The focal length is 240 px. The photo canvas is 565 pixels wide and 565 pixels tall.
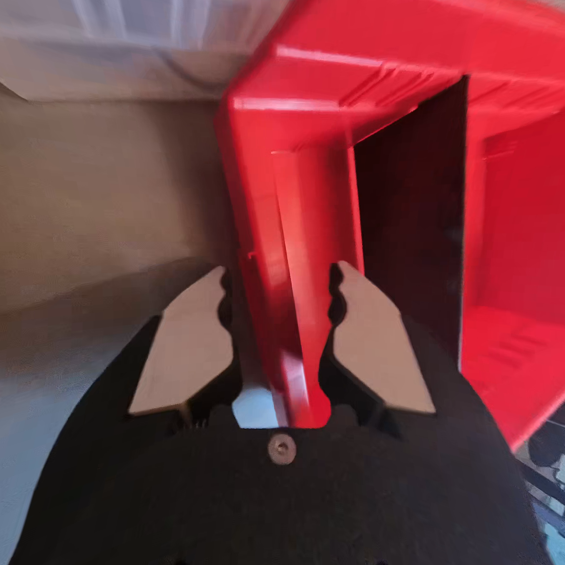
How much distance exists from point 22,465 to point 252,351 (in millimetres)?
133

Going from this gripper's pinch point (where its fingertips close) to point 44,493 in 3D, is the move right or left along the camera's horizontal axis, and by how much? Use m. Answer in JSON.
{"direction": "left", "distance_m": 0.046}

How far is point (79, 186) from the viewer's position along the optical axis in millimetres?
117

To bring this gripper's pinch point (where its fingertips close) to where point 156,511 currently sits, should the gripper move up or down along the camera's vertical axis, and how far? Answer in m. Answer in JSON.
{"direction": "down", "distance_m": 0.048}

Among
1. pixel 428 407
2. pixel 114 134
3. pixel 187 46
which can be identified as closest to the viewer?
pixel 428 407

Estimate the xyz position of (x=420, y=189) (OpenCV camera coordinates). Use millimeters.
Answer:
(77, -52, 133)

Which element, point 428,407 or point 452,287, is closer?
point 428,407

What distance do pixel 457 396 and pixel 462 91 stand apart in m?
0.129

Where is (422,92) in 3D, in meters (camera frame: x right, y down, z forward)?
(0.066, -0.089, 0.111)

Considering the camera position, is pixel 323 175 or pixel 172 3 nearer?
pixel 172 3

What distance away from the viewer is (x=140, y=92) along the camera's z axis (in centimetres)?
11.5

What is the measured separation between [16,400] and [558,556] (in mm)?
6135

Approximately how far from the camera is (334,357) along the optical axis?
2.90 inches

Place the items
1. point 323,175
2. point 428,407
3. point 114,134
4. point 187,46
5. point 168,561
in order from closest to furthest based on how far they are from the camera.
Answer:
point 168,561
point 428,407
point 187,46
point 114,134
point 323,175

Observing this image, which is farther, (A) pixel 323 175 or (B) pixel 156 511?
(A) pixel 323 175

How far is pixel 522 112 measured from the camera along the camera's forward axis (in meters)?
0.183

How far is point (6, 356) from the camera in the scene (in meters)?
0.115

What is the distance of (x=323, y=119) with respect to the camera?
0.116 meters

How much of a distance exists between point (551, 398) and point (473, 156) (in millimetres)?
219

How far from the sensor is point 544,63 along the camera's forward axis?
0.114 meters

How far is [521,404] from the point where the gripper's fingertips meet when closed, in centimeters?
19.5

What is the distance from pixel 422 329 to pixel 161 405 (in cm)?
8.6

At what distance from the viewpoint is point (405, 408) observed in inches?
2.39

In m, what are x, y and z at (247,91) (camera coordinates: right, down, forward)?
(-0.013, -0.070, 0.087)

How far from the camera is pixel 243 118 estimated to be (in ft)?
0.307

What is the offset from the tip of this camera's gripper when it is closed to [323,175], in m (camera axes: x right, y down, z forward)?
(0.029, -0.066, 0.021)

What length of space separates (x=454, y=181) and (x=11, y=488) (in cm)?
27.6
